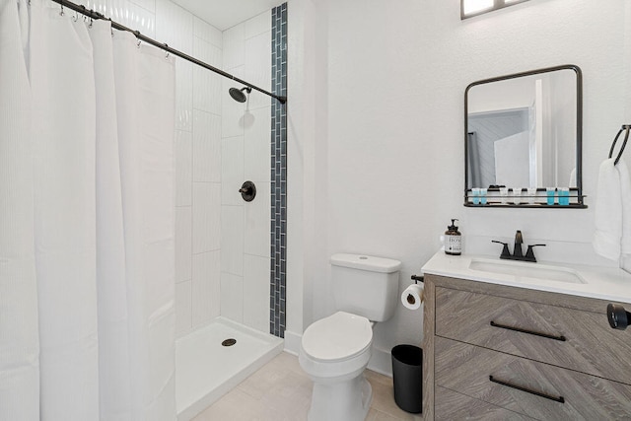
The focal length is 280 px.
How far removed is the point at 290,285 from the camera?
2.12m

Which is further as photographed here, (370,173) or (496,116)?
(370,173)

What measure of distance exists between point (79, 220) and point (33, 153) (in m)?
0.24

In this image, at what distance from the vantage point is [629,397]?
94 cm

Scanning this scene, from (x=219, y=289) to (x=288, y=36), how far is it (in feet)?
7.01

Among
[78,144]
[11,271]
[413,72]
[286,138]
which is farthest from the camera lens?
[286,138]

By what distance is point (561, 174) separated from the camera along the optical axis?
141 centimetres

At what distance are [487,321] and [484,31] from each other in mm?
1529

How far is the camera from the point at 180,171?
220 centimetres

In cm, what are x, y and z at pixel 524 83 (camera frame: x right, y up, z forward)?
(110, 67, 149)

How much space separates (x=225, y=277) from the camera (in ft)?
8.21

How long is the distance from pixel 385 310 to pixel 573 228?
1.04 m

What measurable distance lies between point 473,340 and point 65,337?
151cm

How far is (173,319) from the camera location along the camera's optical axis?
1.26 m

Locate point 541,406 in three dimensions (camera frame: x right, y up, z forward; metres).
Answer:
(0.85, -0.74, 1.06)

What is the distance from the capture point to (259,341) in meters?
2.22

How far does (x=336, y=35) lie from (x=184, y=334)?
8.42 feet

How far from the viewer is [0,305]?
0.80 meters

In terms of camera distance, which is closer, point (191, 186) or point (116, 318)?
point (116, 318)

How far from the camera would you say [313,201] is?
2.12 metres

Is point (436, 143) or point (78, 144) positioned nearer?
point (78, 144)

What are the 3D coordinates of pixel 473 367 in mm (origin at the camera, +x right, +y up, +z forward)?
(665, -658, 1188)

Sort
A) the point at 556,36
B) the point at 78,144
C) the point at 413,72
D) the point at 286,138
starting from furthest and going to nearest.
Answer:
the point at 286,138 > the point at 413,72 > the point at 556,36 > the point at 78,144
